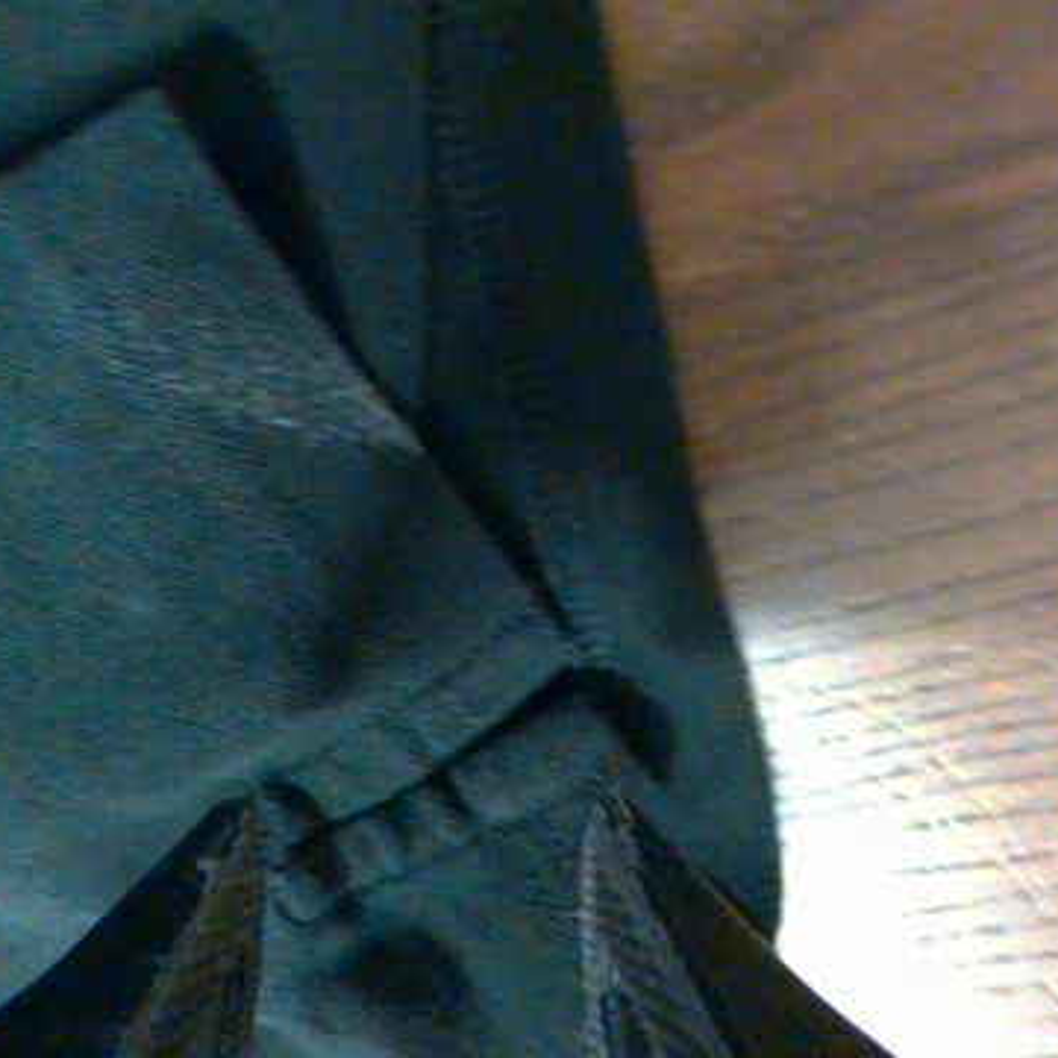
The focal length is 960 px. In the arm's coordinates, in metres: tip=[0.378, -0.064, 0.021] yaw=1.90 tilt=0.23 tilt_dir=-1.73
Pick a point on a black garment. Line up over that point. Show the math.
Black garment: at (89, 474)
Going straight down, the gripper lands at: (464, 742)
Gap right in the picture ≈ -0.045 m
Gap up in the picture ≈ 0.032 m
Picture right, in the arm's axes = (cos(yaw), sin(yaw)) = (cos(1.90), sin(1.90)) = (-0.323, 0.946)
Picture up, in the arm's axes = (-sin(yaw), cos(yaw)) = (-0.946, -0.323)
Move = gap right × picture right + gap up × picture up = -0.045 × (-0.323, 0.946) + 0.032 × (-0.946, -0.323) = (-0.016, -0.053) m
New position = tip + move = (0.378, -0.064) + (-0.016, -0.053) = (0.362, -0.117) m
Distance to move = √((-0.016)² + (-0.053)²) = 0.055 m
Lined up before the move (within 0.02 m)? 0.055 ≥ 0.02, so no
